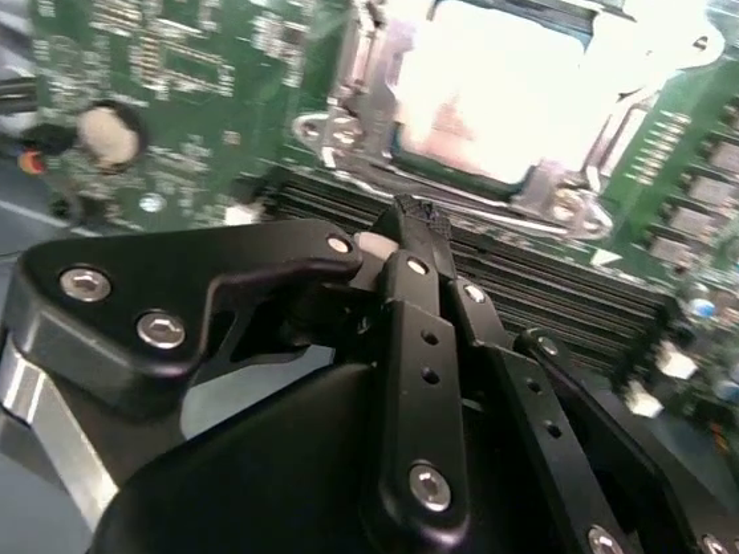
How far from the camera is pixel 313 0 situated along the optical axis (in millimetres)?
143

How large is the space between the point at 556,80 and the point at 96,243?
4.58 inches

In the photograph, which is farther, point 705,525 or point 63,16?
point 63,16

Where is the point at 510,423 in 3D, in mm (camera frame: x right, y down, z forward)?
(23, 24, 85)

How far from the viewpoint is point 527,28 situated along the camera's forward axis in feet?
0.427

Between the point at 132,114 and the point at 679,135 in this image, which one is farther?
the point at 132,114

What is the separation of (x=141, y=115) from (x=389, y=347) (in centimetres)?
13.5

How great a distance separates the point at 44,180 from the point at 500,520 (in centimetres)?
21.8

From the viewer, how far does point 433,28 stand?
13.5 centimetres

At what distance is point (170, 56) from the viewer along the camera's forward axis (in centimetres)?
16.1

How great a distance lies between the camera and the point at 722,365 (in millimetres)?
180

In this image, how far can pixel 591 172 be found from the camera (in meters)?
0.150

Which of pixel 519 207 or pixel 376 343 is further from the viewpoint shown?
pixel 519 207

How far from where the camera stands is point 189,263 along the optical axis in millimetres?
84

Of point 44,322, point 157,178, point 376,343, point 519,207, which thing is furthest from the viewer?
point 157,178

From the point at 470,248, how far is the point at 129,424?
0.128 metres

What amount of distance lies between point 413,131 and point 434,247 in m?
0.037

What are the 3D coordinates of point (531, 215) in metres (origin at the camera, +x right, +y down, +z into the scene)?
(0.050, -0.019, 0.162)

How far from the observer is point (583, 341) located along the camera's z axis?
186 millimetres

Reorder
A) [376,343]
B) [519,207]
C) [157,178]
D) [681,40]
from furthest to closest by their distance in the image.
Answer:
[157,178], [519,207], [681,40], [376,343]

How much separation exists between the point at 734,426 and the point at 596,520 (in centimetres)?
16.6

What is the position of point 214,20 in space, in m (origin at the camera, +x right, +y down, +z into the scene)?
(-0.046, -0.076, 0.152)

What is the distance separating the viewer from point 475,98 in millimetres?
142
